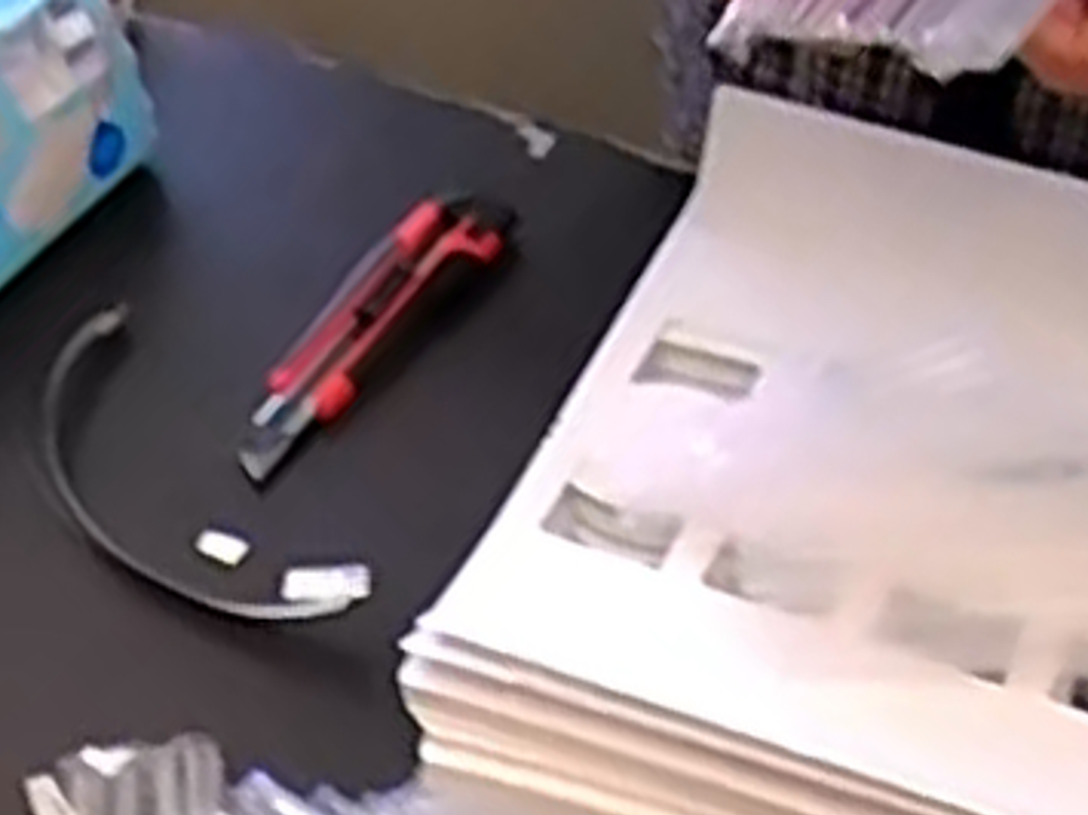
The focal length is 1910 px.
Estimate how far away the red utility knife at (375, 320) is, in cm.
80.6
